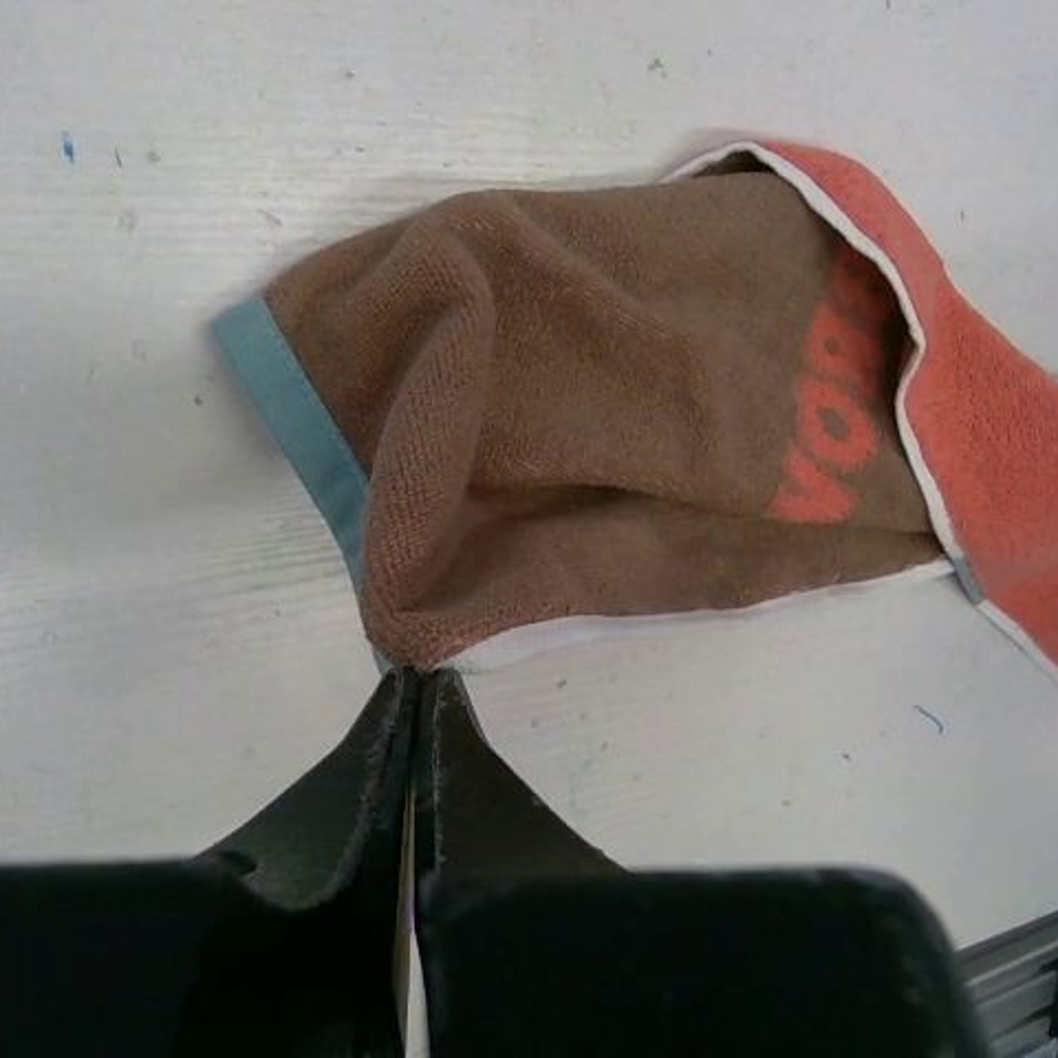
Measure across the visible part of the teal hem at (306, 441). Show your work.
Actual span ≈ 1.5 cm
Edge pixels: (285, 453), (337, 424)
Span in the image = √((337 − 285)² + (453 − 424)²) = 60 px
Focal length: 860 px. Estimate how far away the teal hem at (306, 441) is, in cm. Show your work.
Depth = focal length × actual span / span in the image = 860 × 1.5 / 60 = 21.5 cm
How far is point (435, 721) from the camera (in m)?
0.115
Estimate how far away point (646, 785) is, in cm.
31.0
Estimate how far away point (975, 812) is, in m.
0.386
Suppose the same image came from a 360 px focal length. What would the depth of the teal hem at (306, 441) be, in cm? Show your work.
Depth = focal length × actual span / span in the image = 360 × 1.5 / 60 = 9.0 cm
